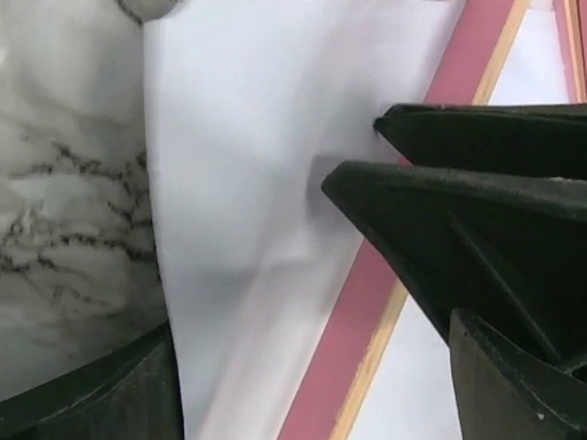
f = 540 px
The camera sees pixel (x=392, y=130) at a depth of 19.4 centimetres.
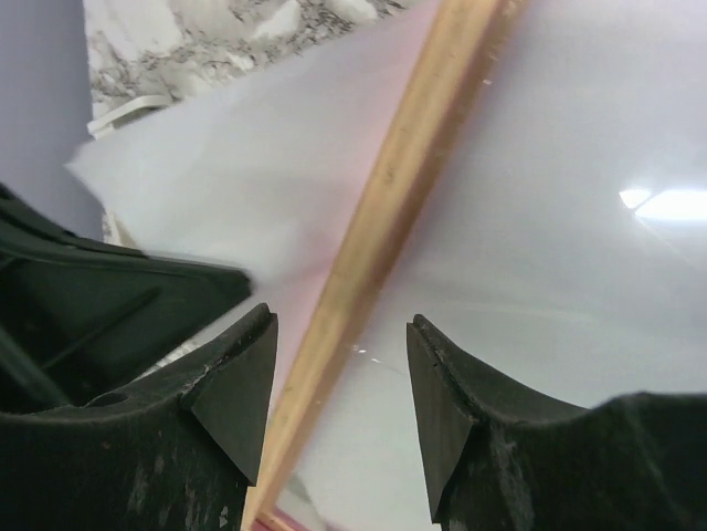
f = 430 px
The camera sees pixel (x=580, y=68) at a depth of 18.2 centimetres.
